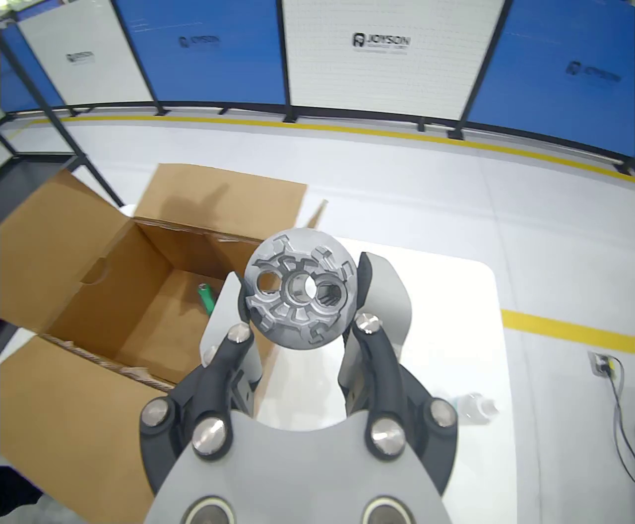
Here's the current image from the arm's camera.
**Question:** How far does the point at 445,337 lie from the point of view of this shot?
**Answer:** Around 17.0 in.

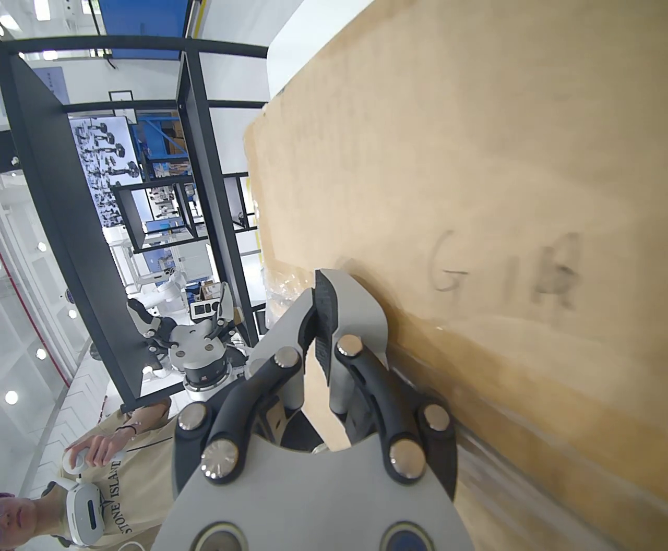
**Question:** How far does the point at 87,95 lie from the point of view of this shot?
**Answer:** Around 82.2 in.

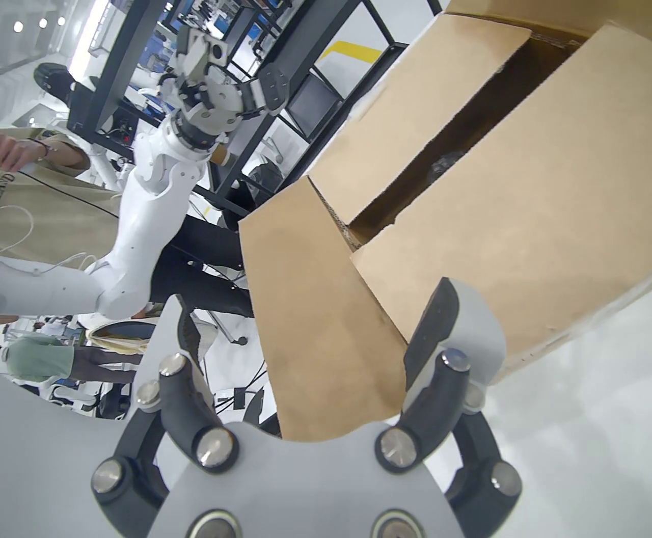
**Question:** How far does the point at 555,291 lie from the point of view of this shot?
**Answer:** Around 5.0 in.

